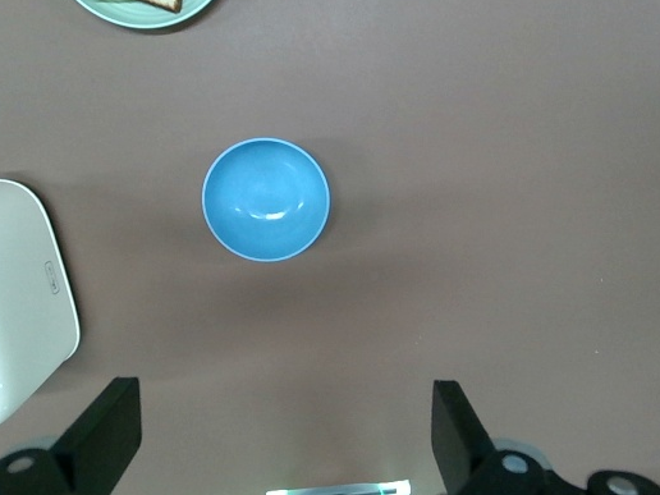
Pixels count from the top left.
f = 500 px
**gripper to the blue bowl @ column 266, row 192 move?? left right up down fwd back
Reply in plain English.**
Approximately 0.051 m to the left, 0.039 m up and 0.409 m forward.

